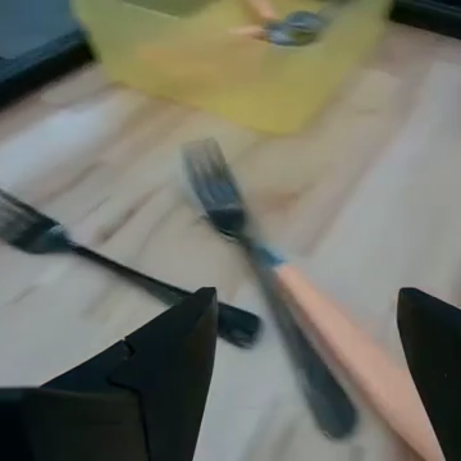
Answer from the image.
Laterally, the orange-handled fork at <350, 352> lies away from the gripper tips by 2.4 cm right.
For the fingertips to be even with the dark fork at <297, 352>, the arm must advance 6.1 cm.
The remaining forward travel before the fingers are even with the orange-handled fork at <350, 352> is 5.6 cm.
